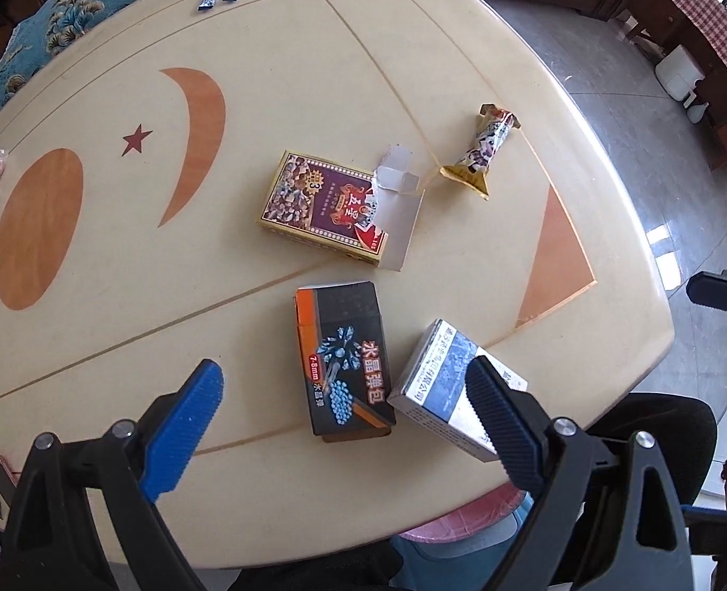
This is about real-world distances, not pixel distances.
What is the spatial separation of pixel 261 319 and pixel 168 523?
0.211m

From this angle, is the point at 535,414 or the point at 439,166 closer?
the point at 535,414

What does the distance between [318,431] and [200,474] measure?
4.47 inches

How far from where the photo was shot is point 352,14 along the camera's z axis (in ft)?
0.852

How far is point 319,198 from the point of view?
0.680ft

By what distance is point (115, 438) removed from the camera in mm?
60

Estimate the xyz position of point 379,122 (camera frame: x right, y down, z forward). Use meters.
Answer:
(0.014, -0.142, 0.241)

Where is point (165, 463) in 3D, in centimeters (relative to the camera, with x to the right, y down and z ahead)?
(-5.1, 4.5, 6.5)

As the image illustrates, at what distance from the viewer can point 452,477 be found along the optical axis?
211 millimetres

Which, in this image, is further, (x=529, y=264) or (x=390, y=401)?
(x=529, y=264)

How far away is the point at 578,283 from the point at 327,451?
0.242 metres

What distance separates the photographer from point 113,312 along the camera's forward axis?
8.25 inches

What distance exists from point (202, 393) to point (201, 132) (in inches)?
9.45

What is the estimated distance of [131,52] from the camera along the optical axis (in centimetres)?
24.3

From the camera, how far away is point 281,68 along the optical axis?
0.802ft

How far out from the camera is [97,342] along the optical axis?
205 millimetres

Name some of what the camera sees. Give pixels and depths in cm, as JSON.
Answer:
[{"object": "pink-lined bin", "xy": [472, 510], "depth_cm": 42.7}, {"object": "snack wrapper", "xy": [484, 150], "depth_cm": 20.9}, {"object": "cream table", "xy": [295, 68], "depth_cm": 24.5}]

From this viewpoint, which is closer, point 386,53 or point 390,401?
point 390,401
